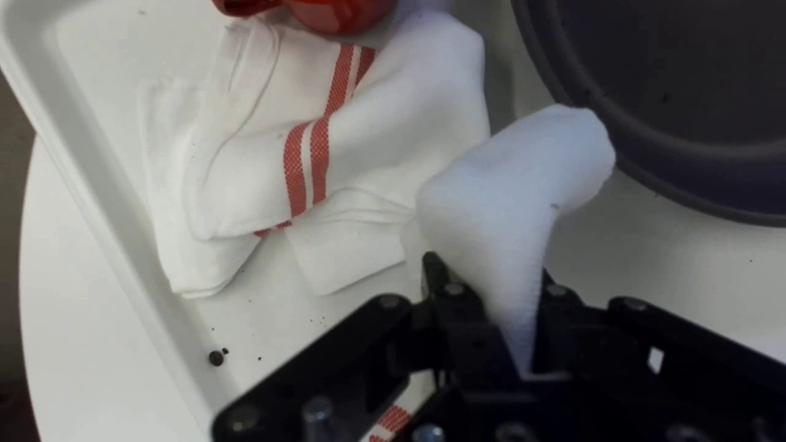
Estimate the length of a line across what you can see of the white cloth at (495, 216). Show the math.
Real size ≈ 4.1 cm
Endpoints: (423, 186), (548, 238)
Size in the image = √((548 − 423)² + (238 − 186)²) = 135 px
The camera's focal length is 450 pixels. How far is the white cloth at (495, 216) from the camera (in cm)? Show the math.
Distance = focal length × real size ÷ size in the image = 450 × 4.1 ÷ 135 = 13.7 cm
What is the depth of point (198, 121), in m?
0.277
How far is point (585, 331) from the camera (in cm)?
10.4
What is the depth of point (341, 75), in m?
0.273
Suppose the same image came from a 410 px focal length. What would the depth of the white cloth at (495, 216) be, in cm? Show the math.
Distance = focal length × real size ÷ size in the image = 410 × 4.1 ÷ 135 = 12.5 cm
